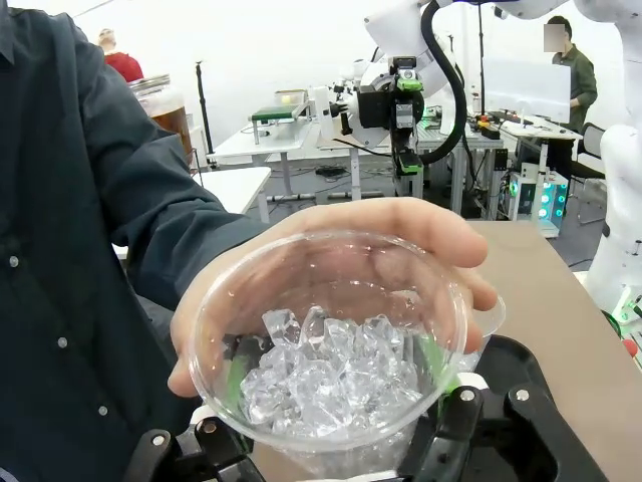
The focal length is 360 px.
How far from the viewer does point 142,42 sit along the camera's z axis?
2873 mm

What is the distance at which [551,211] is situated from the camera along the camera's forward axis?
230.6cm

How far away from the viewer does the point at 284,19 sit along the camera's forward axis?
2.723 m

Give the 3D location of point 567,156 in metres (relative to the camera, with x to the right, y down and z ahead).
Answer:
(1.829, -0.678, 2.224)

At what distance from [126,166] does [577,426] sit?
56.1 cm

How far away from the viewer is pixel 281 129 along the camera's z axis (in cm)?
248.6

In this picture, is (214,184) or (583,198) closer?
(214,184)

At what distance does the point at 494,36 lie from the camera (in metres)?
2.507

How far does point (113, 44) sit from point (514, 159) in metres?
3.093

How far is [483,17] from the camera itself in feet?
7.976

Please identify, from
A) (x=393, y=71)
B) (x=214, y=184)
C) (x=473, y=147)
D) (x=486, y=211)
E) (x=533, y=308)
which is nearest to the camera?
(x=393, y=71)

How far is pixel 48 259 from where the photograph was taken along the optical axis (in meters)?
0.259

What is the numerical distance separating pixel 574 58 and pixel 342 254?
9.589 feet

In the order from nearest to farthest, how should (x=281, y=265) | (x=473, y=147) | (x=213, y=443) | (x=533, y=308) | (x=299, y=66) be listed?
(x=213, y=443) → (x=281, y=265) → (x=533, y=308) → (x=473, y=147) → (x=299, y=66)

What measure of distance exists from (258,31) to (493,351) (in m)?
3.217

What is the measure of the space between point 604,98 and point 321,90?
2.827 meters

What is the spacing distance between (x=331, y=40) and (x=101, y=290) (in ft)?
10.152

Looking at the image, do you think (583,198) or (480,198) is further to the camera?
(583,198)

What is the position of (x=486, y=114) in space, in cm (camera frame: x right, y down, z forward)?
(120.7, -97.2, 237.3)

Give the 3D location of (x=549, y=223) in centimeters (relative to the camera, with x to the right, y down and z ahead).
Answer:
(168.9, -17.6, 234.0)

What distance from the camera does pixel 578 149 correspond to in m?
2.761

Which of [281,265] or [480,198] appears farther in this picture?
[480,198]

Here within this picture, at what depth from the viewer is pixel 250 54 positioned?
114.12 inches
